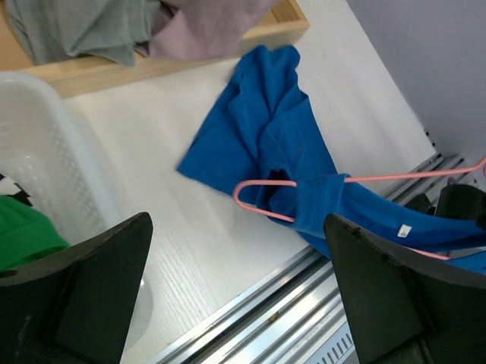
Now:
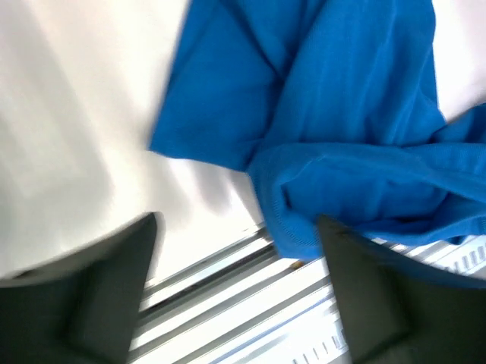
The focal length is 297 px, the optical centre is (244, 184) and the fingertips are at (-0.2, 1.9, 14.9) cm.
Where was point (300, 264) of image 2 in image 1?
[275, 317]
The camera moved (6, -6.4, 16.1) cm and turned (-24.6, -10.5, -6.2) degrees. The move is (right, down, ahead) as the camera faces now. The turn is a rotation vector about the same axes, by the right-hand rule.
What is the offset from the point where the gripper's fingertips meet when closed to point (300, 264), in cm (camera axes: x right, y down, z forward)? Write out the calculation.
In image 1: (275, 317)
Lens distortion: small
Corrected for the turn = (275, 317) rotated by (24.6, 10.5, 6.2) degrees = (320, 189)
Parallax in y = 189 − 264 = -75 px
Pixels from centre = 189 − 184 = 5 px
Depth = (focal length × move down − pixels from centre × move ahead) ÷ parallax = (297 × (-6.4) − 5 × 16.1) ÷ (-75) = (-1900.8 − 80.5) ÷ (-75) = -1981.3 ÷ (-75) = 26.4 cm
Right of the camera = (x − centre x) × depth ÷ focal length = (300 − 244) × 26.4 ÷ 297 = 5.0 cm
Down from the camera = (y − centre y) × depth ÷ focal length = (264 − 184) × 26.4 ÷ 297 = 7.1 cm
Offset = (right, down, depth) − fingertips = (5.0, 7.1, 26.4) − (-0.2, 1.9, 14.9) = (5.2, 5.2, 11.5) cm
Would the fingertips close on that exact spot? no
